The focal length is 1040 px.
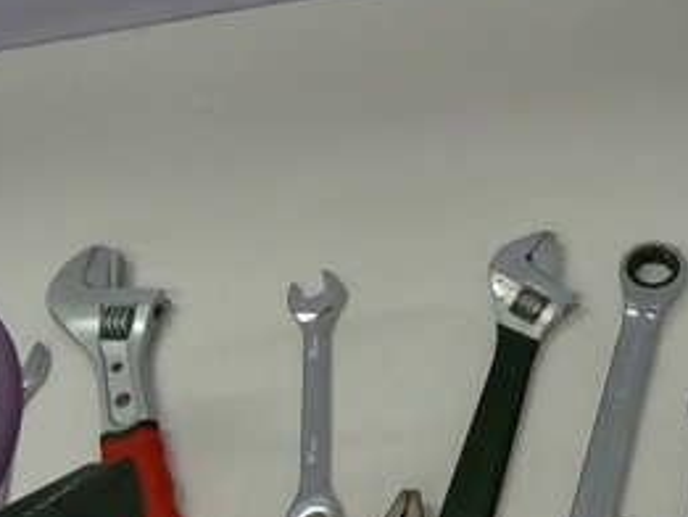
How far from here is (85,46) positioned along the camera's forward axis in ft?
2.337

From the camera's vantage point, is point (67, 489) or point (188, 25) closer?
point (67, 489)

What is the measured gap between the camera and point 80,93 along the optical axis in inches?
26.90

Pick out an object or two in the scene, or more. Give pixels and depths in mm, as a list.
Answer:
- black-handled adjustable wrench (494,412): 468 mm

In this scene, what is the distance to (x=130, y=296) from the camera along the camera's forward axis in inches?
21.82

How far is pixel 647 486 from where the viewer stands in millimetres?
434

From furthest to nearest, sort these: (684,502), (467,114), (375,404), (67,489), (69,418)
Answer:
(467,114), (69,418), (375,404), (684,502), (67,489)

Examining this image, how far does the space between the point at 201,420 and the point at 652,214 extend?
9.74 inches

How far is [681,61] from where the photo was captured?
0.578m

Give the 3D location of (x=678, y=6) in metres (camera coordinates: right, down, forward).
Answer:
(0.196, -0.147, 0.604)

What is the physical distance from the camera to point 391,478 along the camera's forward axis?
0.467 m

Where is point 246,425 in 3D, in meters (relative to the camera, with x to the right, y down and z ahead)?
(-0.046, 0.081, 0.503)

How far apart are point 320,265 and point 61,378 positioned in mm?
145

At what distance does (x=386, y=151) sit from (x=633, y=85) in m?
0.143

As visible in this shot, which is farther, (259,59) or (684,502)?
(259,59)

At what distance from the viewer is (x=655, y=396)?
0.459 meters

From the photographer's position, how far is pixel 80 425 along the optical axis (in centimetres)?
52.7

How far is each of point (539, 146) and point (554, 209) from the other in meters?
0.046
